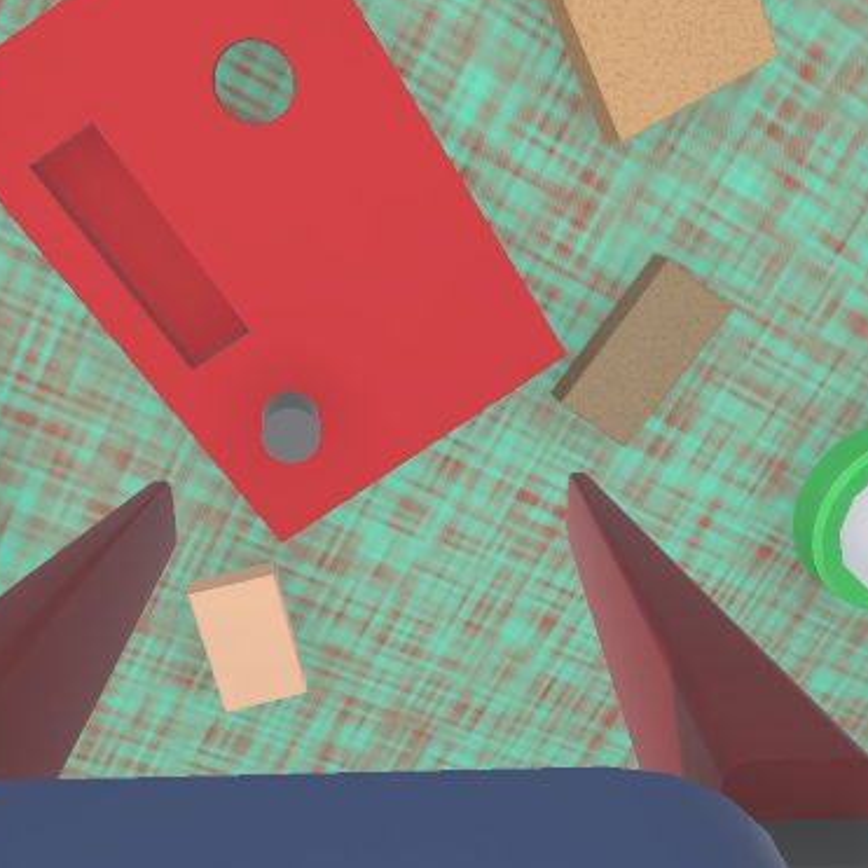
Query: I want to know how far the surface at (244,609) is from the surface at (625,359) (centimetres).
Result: 19
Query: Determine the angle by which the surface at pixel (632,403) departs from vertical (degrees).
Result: 90
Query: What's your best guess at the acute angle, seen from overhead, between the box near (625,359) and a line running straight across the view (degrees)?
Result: 54
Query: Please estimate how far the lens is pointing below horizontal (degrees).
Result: 68
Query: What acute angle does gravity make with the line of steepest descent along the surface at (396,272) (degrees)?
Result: 90
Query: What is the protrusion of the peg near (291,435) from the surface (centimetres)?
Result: 2
